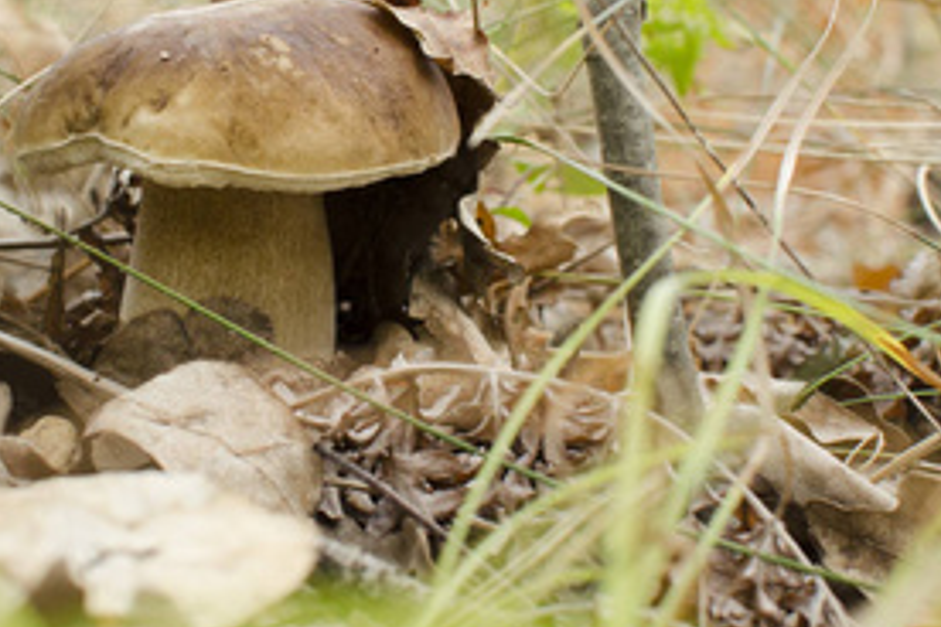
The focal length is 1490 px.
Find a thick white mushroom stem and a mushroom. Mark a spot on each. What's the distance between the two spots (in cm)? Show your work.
Thick white mushroom stem: pixel (236, 260), depth ≈ 38.0 cm
Mushroom: pixel (243, 144), depth ≈ 32.4 cm
Gap across the image ≈ 3.0 cm
Depth gap = 38.0 - 32.4 = 5.6 cm
Total distance = √(gap across the image² + depth gap²) = √(3.0² + 5.6²) = 6.4 cm
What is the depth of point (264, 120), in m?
0.325
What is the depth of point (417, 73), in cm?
35.5
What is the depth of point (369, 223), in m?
0.414
